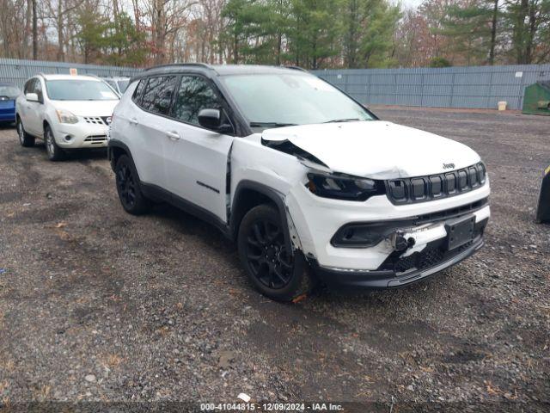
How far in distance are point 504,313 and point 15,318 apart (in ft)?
11.9

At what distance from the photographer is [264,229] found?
3.45 metres

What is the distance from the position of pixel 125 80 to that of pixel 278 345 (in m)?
15.6

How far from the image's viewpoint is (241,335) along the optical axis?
306 cm

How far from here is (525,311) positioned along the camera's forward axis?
3363mm

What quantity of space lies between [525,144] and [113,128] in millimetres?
10053

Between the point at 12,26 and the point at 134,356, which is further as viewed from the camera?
the point at 12,26

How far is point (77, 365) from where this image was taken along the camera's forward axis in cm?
274

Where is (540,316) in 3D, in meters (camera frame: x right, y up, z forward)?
(1.97, -0.81, 3.30)

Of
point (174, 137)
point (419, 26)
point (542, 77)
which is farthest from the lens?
point (419, 26)

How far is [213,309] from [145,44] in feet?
132

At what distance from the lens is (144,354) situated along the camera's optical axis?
2.85 m

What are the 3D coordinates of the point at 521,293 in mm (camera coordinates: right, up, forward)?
(2015, -714, 3637)

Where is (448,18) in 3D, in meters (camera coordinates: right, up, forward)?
(12.73, 13.80, 32.66)

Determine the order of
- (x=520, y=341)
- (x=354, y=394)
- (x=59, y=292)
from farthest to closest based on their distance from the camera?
(x=59, y=292) > (x=520, y=341) > (x=354, y=394)

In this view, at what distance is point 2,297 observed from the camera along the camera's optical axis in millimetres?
3559

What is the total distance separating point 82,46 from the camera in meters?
40.2

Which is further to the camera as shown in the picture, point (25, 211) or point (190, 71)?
point (25, 211)

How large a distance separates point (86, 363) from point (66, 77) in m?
9.05

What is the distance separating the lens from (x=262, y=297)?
357 cm

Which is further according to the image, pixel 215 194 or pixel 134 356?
pixel 215 194

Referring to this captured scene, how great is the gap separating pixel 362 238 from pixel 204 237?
98.5 inches

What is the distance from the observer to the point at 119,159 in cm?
574
